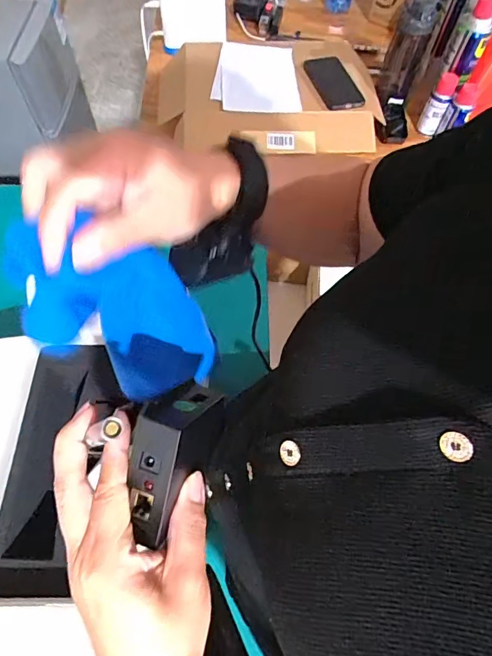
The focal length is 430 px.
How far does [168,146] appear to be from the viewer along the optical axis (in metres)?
0.242

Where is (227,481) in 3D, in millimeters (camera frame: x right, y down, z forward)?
(-14, 116, 330)

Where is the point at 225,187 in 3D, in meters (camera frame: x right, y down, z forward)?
(-0.013, -0.090, 0.271)

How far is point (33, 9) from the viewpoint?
107.9cm

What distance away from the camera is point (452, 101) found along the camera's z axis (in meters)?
0.856

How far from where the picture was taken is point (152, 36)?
3.301ft

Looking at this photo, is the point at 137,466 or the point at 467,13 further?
the point at 467,13

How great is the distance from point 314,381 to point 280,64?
0.800 metres

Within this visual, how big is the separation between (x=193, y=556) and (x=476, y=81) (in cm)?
98.0

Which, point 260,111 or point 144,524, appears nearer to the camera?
point 144,524

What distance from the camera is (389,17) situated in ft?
3.502

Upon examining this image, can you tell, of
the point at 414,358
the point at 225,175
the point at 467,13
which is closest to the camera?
the point at 225,175

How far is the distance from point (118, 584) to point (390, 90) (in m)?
1.081

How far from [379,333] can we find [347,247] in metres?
0.096

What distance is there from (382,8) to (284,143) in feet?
1.887

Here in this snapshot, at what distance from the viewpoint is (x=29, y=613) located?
14.97 inches

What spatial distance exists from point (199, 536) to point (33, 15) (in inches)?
52.89

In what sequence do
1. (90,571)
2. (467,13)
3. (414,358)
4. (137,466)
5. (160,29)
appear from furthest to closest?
1. (160,29)
2. (467,13)
3. (414,358)
4. (137,466)
5. (90,571)

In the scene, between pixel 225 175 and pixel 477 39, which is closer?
pixel 225 175

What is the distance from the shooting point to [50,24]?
1.098m

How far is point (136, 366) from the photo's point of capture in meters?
0.351

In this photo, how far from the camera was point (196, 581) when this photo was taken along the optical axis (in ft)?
0.713

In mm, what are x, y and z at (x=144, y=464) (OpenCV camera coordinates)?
(-53, 71, 226)
